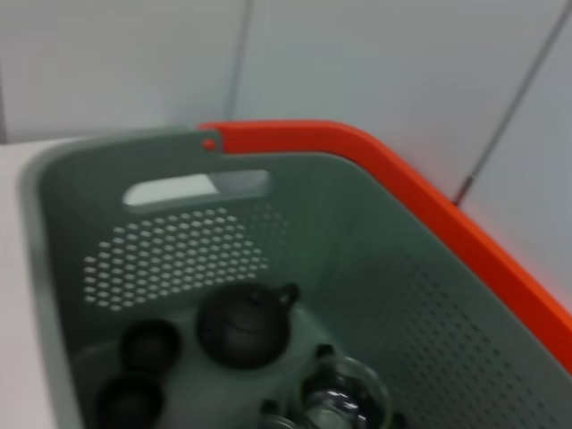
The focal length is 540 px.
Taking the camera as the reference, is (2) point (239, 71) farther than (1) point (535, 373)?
Yes

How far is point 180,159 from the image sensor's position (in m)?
0.364

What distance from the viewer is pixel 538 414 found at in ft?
1.131

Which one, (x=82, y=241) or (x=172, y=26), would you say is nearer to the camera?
(x=82, y=241)

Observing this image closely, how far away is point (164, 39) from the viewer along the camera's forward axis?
60.3 centimetres

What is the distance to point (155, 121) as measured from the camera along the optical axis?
677mm

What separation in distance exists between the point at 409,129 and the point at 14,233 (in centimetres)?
36.9

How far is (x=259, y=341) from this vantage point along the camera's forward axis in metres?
0.435

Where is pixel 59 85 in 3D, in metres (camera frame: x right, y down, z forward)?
(-0.248, -0.141, 0.583)

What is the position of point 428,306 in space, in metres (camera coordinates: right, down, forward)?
(0.101, 0.065, 0.402)

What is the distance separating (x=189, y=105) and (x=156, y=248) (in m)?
0.322

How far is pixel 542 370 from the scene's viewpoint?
33.8 cm

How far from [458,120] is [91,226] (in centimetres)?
26.6

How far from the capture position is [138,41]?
1.940ft

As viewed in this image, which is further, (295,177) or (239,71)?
(239,71)

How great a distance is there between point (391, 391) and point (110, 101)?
0.438 metres

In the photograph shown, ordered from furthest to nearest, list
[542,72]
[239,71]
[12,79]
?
[239,71], [12,79], [542,72]

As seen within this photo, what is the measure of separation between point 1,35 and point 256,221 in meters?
0.316

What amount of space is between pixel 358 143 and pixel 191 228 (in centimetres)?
14.5

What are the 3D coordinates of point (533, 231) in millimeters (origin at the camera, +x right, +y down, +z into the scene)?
(158, 9, 358)

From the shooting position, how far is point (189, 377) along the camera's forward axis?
445 mm

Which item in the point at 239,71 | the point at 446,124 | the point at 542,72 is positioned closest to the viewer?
the point at 542,72

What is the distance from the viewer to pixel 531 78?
345mm
